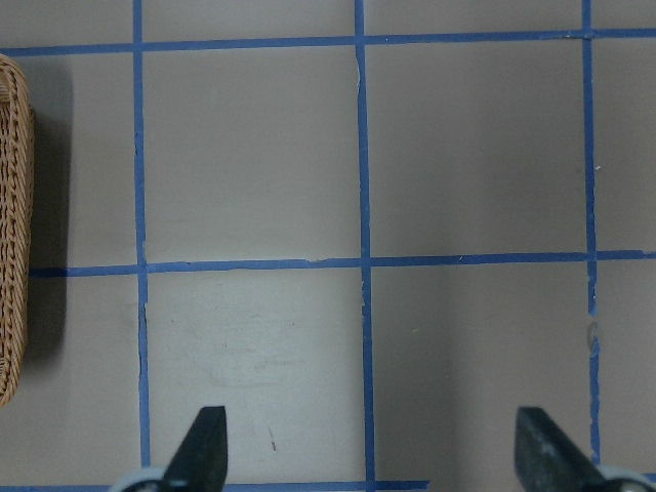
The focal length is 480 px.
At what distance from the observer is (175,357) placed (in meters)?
0.505

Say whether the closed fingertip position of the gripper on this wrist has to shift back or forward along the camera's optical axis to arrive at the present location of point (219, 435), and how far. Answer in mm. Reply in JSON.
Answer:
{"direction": "back", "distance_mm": 22}

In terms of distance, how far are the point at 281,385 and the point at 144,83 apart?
0.354 meters

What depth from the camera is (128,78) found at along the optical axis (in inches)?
20.00

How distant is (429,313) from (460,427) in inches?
4.95

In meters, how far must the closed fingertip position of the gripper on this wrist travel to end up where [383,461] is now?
0.385

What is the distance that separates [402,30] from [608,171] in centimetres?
26.6

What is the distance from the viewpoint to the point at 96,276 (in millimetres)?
506

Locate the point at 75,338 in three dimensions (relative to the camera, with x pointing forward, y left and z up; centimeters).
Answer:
(50.6, 27.2, -9.7)

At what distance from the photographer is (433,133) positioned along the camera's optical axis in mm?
506

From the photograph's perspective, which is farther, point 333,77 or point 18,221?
point 333,77

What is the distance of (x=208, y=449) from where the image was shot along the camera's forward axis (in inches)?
4.96

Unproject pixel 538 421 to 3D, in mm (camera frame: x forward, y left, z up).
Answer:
(132, -58, -48)

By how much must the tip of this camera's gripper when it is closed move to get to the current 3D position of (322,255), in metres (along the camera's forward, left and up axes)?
(0.346, 0.021, 0.049)

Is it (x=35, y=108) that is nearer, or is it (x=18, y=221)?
(x=18, y=221)

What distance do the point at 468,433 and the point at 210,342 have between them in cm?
29.0

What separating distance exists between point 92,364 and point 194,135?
0.874ft

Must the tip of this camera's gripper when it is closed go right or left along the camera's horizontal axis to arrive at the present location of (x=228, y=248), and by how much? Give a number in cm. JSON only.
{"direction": "left", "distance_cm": 12.2}

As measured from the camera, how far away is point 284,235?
50.6 cm

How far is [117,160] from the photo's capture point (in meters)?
0.507

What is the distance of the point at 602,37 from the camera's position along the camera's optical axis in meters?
0.506

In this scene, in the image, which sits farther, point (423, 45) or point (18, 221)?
point (423, 45)

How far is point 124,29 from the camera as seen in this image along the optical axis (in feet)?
1.668

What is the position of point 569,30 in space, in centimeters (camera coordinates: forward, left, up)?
(50.6, -25.5, 23.3)

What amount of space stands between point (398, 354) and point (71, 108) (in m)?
0.437
